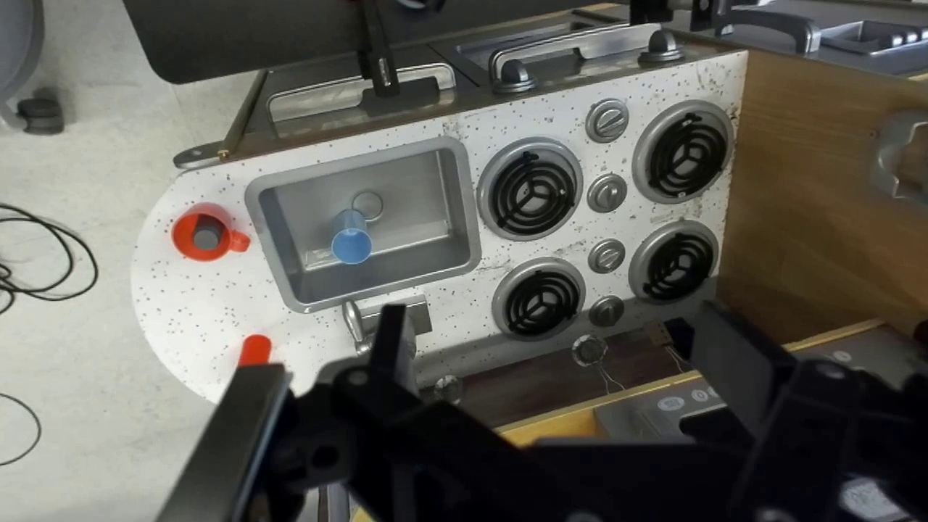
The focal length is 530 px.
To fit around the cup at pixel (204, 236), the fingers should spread 6.0cm.
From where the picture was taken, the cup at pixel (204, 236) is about 52.8cm away.
